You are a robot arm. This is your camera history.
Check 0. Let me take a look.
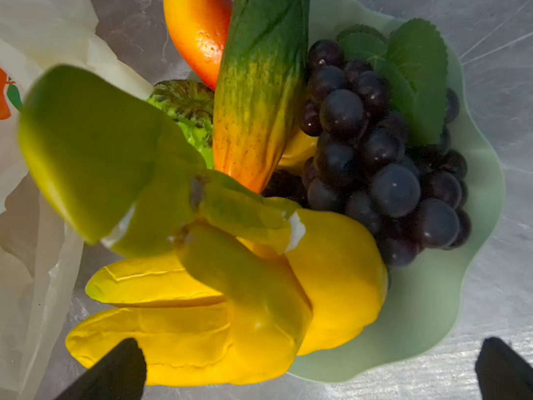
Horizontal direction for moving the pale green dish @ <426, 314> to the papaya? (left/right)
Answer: Left.
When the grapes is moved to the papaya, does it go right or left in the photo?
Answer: Left.
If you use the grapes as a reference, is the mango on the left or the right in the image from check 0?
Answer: Left.
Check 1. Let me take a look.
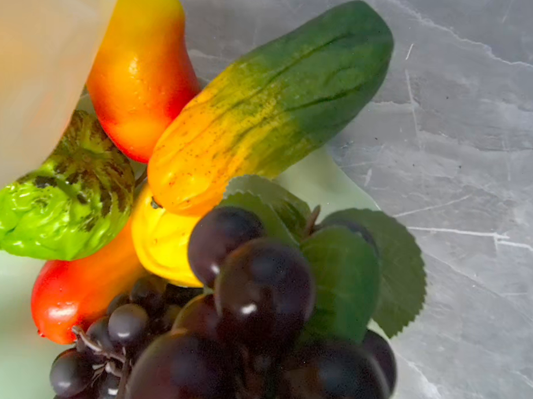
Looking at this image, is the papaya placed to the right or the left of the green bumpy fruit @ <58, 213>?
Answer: Right.
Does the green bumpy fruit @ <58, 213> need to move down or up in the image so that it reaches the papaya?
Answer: Up.
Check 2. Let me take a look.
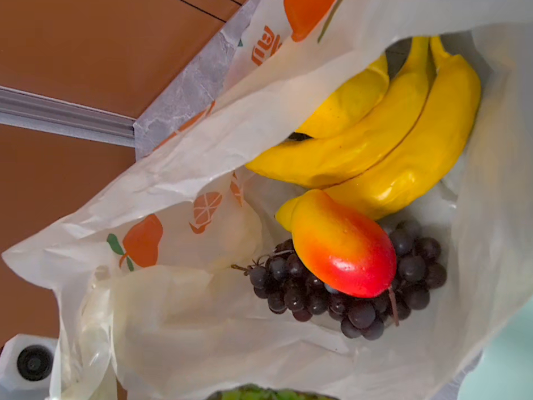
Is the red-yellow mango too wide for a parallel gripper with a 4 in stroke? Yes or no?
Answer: No.
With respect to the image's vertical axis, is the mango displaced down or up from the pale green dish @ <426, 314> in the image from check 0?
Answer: Up.
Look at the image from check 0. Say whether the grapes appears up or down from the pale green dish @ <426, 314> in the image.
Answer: Up.
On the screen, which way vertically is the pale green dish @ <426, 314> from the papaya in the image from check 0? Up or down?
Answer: Down.
